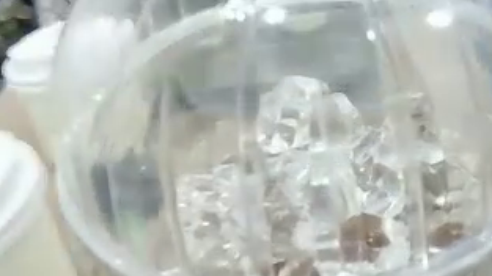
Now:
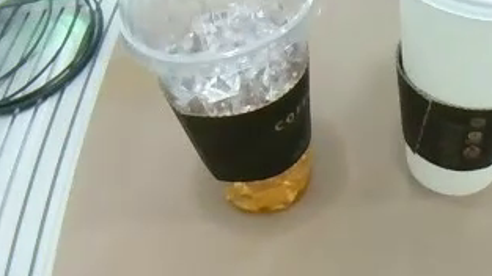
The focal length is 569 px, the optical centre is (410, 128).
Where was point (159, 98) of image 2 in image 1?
out of view
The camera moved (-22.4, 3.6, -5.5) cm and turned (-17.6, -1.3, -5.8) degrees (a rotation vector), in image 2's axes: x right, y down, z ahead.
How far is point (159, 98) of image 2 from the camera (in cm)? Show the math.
In image 1: out of view, so can't triangulate
Estimated depth ~ 38.5 cm
